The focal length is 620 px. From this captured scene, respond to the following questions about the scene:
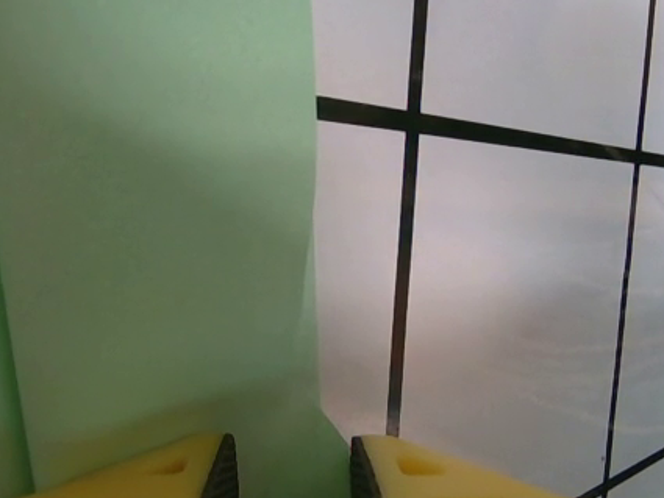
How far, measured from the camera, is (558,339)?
166mm

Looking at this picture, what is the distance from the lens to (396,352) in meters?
0.12

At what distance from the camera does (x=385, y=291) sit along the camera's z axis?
0.12 m

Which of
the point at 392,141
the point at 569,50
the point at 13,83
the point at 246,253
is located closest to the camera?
the point at 13,83

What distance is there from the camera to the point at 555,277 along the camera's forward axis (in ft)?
0.53

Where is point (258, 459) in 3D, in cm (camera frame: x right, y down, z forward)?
(-1.2, 3.4, 9.9)

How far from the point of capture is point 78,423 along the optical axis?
7.8 centimetres

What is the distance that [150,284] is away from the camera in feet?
0.27

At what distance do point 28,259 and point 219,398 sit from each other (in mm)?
36

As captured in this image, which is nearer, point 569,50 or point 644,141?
point 569,50

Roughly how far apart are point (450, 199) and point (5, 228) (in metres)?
0.09

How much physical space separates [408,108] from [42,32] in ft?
0.22

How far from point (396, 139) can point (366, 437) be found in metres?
0.05

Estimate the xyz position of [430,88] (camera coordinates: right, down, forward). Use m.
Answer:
(0.019, -0.031, 0.120)

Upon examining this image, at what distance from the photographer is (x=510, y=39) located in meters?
0.14

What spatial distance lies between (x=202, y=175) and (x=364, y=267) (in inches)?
1.53

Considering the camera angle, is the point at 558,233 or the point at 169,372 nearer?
the point at 169,372

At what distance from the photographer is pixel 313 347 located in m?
0.10

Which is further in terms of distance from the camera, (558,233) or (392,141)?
(558,233)

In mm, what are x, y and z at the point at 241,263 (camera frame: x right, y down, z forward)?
(-14, 2, 93)

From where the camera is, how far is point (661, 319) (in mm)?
211

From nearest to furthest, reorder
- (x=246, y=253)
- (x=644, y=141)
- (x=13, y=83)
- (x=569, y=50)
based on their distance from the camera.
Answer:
1. (x=13, y=83)
2. (x=246, y=253)
3. (x=569, y=50)
4. (x=644, y=141)

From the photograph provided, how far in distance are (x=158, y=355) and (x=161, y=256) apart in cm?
1.4
